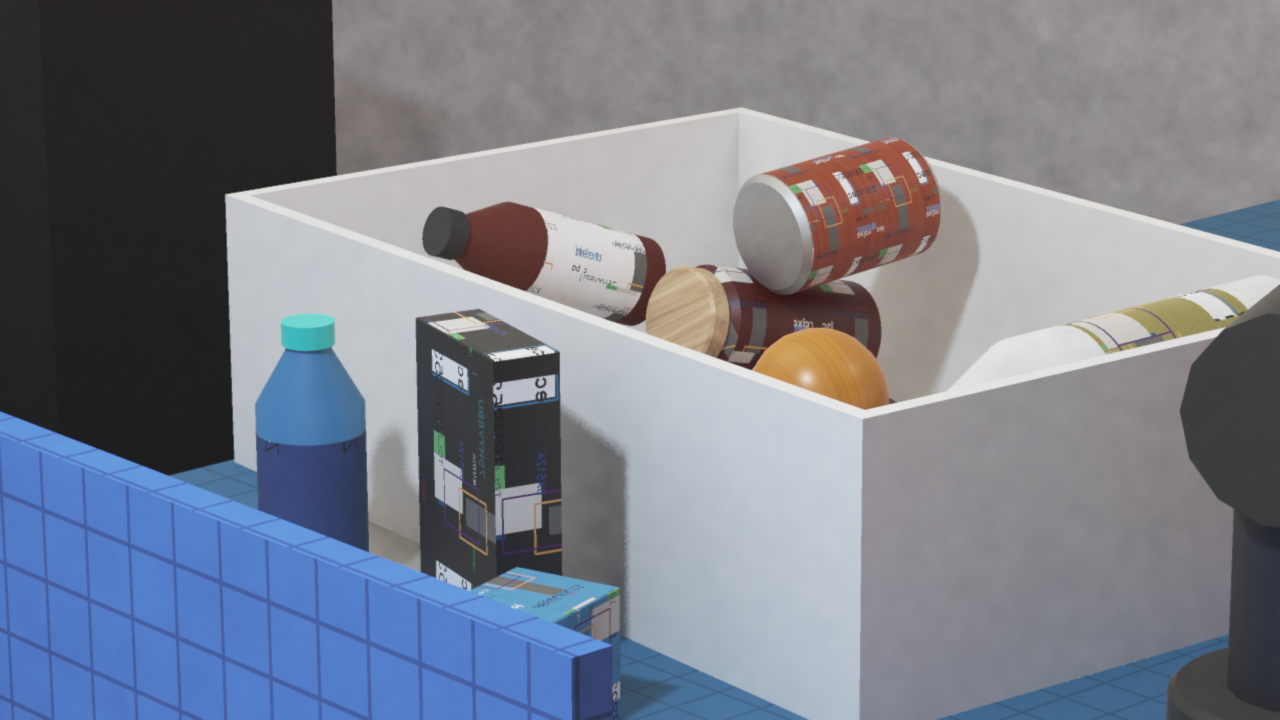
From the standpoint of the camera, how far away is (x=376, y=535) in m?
2.338

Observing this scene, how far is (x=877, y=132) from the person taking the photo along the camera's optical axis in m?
5.504

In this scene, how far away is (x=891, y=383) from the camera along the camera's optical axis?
257.2 centimetres

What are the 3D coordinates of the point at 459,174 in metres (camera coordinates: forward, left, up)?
(2.525, 0.114, 0.117)

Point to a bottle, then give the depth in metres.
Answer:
(551, 257), 2.386 metres

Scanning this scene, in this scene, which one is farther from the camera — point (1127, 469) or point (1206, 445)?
point (1127, 469)

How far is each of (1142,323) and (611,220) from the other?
536 millimetres

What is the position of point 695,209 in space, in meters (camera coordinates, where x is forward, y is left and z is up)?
(2.647, -0.037, 0.099)

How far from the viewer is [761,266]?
7.895ft

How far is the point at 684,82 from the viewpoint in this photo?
558.0 centimetres

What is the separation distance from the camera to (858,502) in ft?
6.520

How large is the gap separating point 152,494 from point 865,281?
98.6cm

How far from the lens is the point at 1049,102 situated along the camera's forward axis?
5410 mm

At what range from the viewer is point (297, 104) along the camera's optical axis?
4.509 meters

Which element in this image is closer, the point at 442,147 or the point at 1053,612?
the point at 1053,612

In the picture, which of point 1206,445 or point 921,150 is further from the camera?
point 921,150

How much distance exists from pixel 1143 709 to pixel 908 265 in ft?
1.772

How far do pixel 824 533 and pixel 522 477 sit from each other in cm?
16.7
